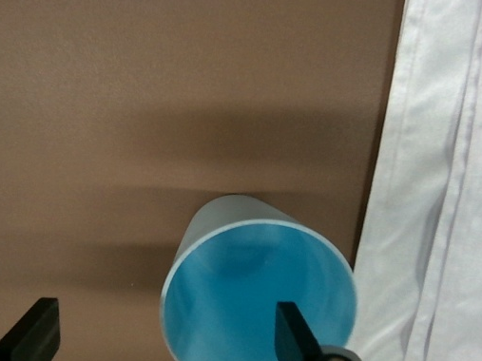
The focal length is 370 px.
- Gripper's leading side when heading for the blue cup @ column 246, row 257, camera view: left or right?
- Right.
- Within the frame, could more equal-width items be lined up side by side to the left of the cloth @ column 423, row 265 than to its right?
- Yes.
- To centre the cloth @ column 423, row 265 by trimming the frame, which side should I trim, right or left?
- Left.
